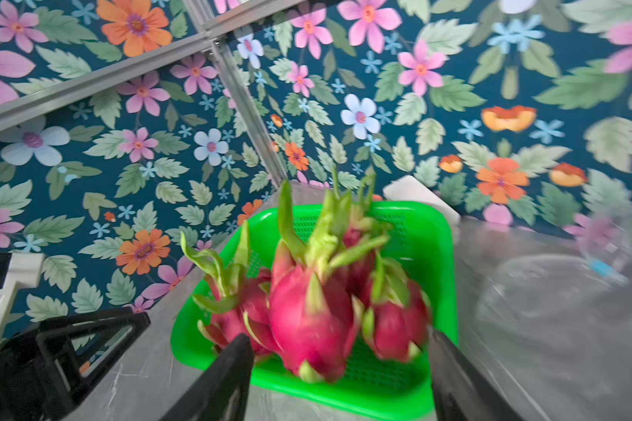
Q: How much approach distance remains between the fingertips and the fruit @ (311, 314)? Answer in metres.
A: 0.101
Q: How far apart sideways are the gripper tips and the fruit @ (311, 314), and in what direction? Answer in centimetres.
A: 2.0 left
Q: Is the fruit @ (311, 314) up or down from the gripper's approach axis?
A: down
